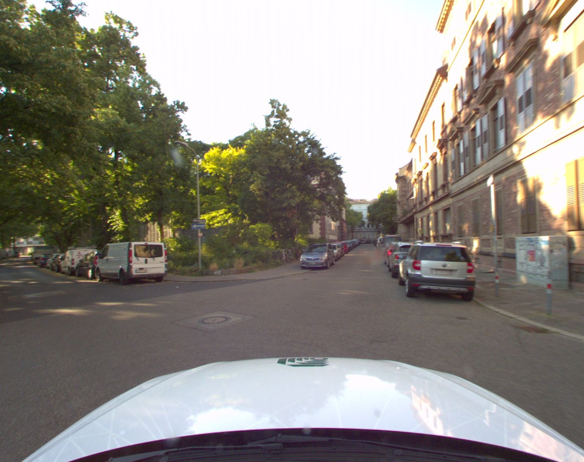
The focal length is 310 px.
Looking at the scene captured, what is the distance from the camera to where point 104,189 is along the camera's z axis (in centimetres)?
2285

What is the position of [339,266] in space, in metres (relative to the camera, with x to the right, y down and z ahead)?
(3.27, 2.42, 20.99)

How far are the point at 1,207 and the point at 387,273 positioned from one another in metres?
52.1

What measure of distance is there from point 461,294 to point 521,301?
144 centimetres

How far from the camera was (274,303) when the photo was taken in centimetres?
828

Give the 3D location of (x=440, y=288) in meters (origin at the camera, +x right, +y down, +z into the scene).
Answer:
(3.91, 1.50, 8.02)

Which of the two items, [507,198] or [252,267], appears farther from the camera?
[252,267]

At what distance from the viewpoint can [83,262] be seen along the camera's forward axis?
18490 mm

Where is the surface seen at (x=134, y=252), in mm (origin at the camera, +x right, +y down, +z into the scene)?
(-7145, 1001, 14156)

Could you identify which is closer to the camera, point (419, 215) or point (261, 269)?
point (261, 269)

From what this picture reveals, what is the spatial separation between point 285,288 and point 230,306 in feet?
11.2

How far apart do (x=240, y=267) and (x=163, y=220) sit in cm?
990

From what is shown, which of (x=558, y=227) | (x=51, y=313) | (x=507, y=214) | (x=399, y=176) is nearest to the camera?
(x=51, y=313)

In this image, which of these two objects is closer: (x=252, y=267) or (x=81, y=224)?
(x=252, y=267)

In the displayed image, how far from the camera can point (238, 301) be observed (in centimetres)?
881

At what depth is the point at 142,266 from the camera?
1425cm

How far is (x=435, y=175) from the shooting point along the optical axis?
1179 inches

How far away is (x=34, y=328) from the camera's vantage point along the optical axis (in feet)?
21.9

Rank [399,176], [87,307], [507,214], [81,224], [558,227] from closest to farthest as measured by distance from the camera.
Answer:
[87,307] → [558,227] → [507,214] → [81,224] → [399,176]

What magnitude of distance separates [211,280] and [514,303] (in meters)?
12.1

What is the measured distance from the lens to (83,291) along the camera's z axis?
12.5 m

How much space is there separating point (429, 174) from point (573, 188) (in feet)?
68.0

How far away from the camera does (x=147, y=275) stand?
1439 cm
